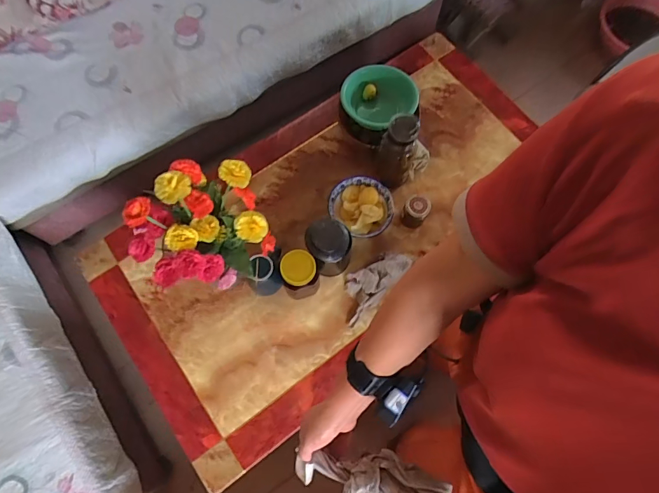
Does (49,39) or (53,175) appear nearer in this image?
(53,175)

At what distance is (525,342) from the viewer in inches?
10.74

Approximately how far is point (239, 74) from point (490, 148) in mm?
786

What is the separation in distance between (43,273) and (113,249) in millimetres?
442

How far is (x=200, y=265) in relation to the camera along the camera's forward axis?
66.2cm

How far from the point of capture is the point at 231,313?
976 millimetres

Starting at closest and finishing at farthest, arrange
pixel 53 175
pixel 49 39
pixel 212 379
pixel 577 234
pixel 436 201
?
pixel 577 234 → pixel 212 379 → pixel 436 201 → pixel 53 175 → pixel 49 39

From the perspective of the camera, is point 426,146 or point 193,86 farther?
point 193,86

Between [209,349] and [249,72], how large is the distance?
0.856m

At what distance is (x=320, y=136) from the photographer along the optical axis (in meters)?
1.129

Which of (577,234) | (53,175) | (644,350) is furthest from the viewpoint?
(53,175)

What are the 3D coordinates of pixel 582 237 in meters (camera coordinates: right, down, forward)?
(0.142, -0.005, 0.228)

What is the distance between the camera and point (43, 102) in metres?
1.233

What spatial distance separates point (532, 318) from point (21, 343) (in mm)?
1174

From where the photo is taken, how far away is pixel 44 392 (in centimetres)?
97.0

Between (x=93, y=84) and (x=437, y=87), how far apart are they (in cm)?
105.8

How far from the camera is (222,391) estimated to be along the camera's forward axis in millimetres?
910

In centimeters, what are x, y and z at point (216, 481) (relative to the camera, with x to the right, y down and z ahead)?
(-23.6, 49.3, 85.2)

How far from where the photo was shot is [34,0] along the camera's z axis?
1228 millimetres

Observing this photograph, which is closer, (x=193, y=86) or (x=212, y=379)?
(x=212, y=379)

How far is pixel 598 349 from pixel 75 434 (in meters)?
1.106

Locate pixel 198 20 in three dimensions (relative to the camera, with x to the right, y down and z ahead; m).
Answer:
(-0.427, -0.735, 1.323)

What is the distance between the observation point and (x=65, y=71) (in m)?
1.318
